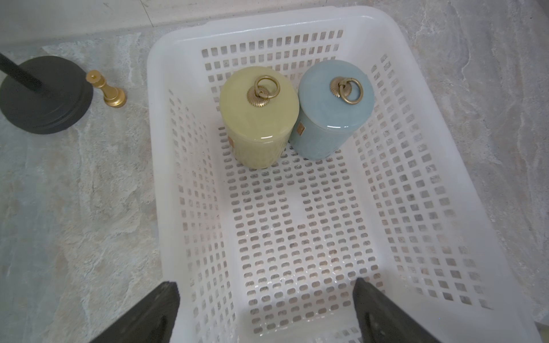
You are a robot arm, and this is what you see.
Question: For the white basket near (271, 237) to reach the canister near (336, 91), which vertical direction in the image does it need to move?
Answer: Up

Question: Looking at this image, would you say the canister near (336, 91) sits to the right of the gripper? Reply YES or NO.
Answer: YES

